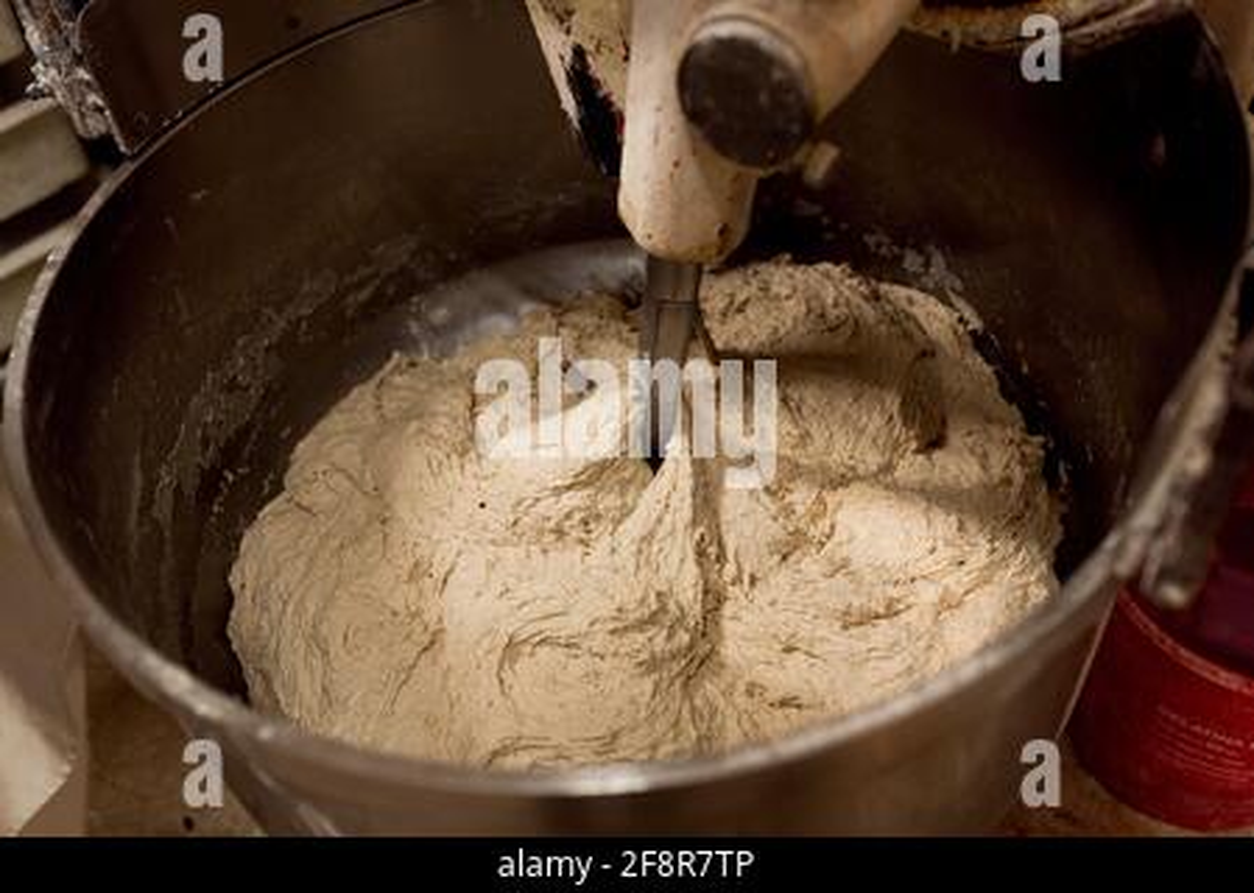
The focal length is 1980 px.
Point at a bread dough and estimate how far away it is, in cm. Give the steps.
Location: (649, 553)
Opposite edges: (230, 632), (1040, 470)
Size in pixels = √((1040 − 230)² + (632 − 470)²) = 826 px
Physical size ≈ 40.0 cm
Depth = focal length × physical size / size in pixels = 1980 × 40.0 / 826 = 95.9 cm
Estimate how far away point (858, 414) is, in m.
1.01
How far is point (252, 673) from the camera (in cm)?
96.2
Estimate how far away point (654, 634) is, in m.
0.93
